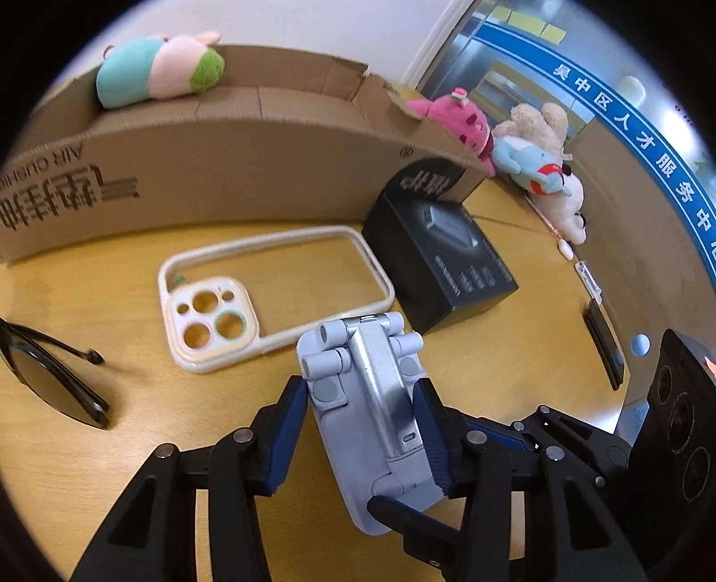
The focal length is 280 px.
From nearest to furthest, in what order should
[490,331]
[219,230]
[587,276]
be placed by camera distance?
[219,230] → [490,331] → [587,276]

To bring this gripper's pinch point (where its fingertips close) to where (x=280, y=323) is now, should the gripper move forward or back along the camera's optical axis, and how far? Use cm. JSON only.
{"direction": "forward", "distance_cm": 2.5}

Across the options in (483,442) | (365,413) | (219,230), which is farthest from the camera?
(219,230)

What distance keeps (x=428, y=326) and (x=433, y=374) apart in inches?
1.35

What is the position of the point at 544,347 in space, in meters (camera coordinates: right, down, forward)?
(0.213, 0.043, 0.262)

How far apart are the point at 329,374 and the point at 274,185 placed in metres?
0.120

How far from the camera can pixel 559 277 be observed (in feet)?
1.274

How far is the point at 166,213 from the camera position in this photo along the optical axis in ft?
0.447

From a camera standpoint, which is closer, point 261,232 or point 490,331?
point 261,232

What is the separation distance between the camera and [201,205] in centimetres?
14.5

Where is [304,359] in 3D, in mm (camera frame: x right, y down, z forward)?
(-24, 22, 119)

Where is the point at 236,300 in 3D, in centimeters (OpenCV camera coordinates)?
(-6.6, -0.5, 13.8)

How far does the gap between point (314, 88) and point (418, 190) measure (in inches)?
13.29

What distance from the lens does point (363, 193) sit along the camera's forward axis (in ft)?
0.623

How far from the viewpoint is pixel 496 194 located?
0.439 m

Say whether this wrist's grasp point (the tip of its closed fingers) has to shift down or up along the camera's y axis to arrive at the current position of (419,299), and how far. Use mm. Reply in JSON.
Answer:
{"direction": "up", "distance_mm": 42}

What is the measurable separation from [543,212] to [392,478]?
65.1 cm

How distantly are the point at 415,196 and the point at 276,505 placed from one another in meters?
0.229

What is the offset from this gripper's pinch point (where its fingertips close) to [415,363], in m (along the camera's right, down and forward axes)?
(0.031, -0.006, 0.013)

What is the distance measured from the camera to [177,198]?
131 mm

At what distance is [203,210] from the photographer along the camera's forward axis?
150 mm

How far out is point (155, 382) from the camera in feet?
0.361

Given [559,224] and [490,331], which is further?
[559,224]

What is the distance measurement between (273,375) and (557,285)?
1.443ft

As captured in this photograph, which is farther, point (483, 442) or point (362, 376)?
point (362, 376)

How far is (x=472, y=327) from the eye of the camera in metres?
0.224

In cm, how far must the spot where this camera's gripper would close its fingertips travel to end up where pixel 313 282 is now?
7.7
